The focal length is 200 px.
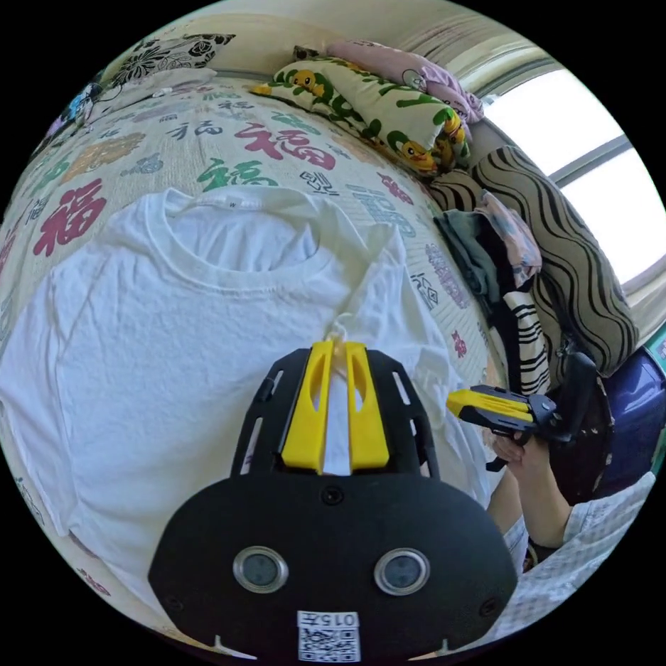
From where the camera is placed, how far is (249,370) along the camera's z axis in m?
0.149

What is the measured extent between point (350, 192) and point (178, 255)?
0.324m

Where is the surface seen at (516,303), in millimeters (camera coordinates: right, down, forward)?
(499, -86, 399)

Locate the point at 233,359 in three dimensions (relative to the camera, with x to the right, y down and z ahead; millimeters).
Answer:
(-79, 20, 146)

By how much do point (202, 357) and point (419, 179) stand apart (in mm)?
1102

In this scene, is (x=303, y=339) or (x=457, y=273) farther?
(x=457, y=273)

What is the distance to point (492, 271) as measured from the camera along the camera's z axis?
1.538ft

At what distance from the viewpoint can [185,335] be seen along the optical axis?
0.134 metres

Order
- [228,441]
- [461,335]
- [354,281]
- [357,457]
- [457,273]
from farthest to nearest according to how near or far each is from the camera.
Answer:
[457,273] > [461,335] > [354,281] > [228,441] > [357,457]

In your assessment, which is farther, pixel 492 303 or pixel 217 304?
pixel 492 303

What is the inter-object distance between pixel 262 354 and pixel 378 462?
12.7 cm

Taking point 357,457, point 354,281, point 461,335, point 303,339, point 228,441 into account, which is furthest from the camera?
point 461,335

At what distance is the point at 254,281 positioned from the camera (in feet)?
0.572

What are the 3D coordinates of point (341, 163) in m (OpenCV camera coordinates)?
(0.017, -0.407, 0.379)

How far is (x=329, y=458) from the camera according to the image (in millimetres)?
155

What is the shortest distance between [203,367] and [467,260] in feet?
2.129

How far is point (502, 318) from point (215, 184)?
70.8cm

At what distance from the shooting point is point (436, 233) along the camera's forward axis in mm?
509

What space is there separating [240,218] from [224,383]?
6.88 inches

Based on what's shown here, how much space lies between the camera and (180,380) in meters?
0.122

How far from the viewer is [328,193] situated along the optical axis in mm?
294

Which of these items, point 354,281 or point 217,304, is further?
point 354,281

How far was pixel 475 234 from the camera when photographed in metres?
0.495
